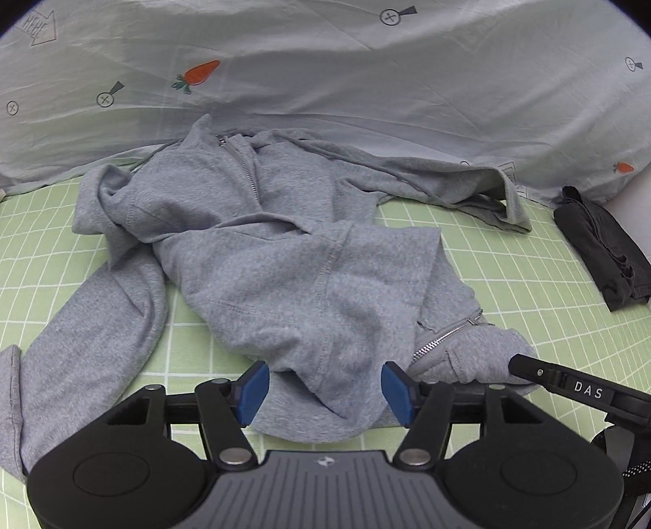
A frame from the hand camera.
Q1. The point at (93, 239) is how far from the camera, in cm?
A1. The depth is 28 centimetres.

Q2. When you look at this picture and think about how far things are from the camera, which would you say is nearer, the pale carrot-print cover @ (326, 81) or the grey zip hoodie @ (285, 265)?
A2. The grey zip hoodie.

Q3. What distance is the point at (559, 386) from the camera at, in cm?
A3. About 15 centimetres from the camera.

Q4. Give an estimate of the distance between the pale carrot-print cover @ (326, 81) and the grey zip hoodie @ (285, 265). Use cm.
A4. Best guess: 31 centimetres.

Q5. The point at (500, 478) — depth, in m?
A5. Maybe 0.05 metres.

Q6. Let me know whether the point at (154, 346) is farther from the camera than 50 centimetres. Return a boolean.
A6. false

